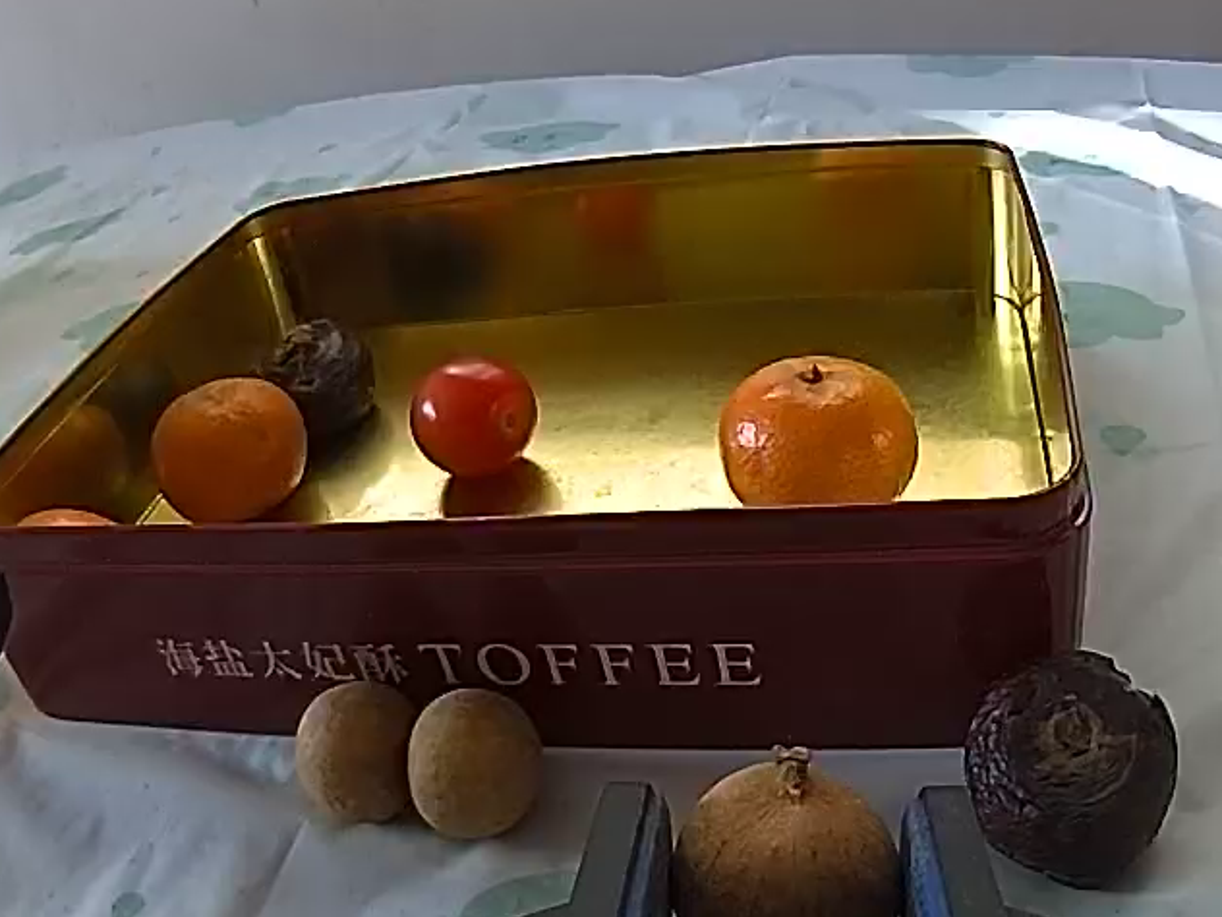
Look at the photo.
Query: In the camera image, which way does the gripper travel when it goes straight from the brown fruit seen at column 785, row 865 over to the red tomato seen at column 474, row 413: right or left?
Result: left
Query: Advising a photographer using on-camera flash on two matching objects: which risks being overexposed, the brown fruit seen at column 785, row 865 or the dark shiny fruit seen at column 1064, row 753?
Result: the brown fruit
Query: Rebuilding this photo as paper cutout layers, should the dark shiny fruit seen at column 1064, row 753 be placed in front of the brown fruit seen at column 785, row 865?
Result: no
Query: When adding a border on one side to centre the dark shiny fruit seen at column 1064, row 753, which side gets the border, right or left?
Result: right
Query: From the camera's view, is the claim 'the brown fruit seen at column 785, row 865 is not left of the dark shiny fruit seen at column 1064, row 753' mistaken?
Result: yes
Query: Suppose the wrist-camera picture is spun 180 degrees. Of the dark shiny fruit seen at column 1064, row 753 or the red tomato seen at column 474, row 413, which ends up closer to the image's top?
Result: the dark shiny fruit
